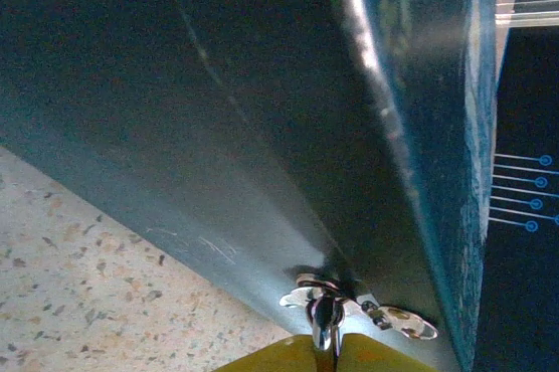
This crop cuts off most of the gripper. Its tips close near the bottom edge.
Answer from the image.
Input: For the fingers to point straight at the silvery shackle located at (x=322, y=326), how much horizontal and vertical travel is needed?
Output: 0.1cm to the left and 1.4cm up
Input: Please report the distance between the lens and the silvery shackle located at (x=322, y=326).
Options: 8.3cm | 16.6cm
Output: 8.3cm
